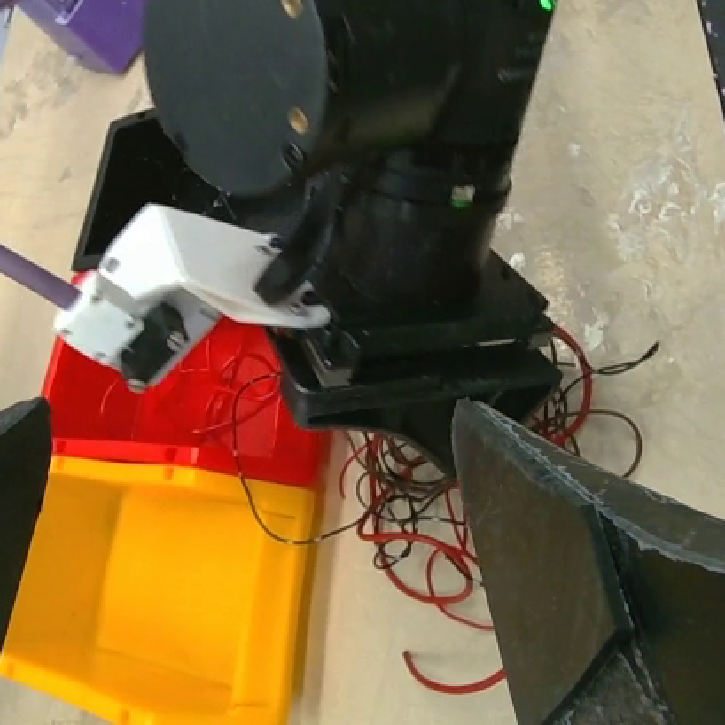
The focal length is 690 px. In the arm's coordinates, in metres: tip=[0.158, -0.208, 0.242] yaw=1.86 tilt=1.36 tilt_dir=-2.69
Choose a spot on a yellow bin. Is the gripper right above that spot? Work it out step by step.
Yellow bin: pixel (156, 614)
Where the gripper would land: (550, 540)
Error right in the picture ≈ -0.242 m
Error up in the picture ≈ -0.026 m
Picture right, in the arm's axes = (cos(yaw), sin(yaw)) = (cos(1.86), sin(1.86)) = (-0.285, 0.958)
Picture up, in the arm's axes = (-sin(yaw), cos(yaw)) = (-0.958, -0.285)
Move = error right × picture right + error up × picture up = -0.242 × (-0.285, 0.958) + (-0.026) × (-0.958, -0.285) = (0.094, -0.224) m
New position = tip + move = (0.158, -0.208) + (0.094, -0.224) = (0.252, -0.432) m
Length of the move = √(0.094² + (-0.224)²) = 0.243 m
Lined up (within 0.02 m)? 0.243 ≥ 0.02, so no
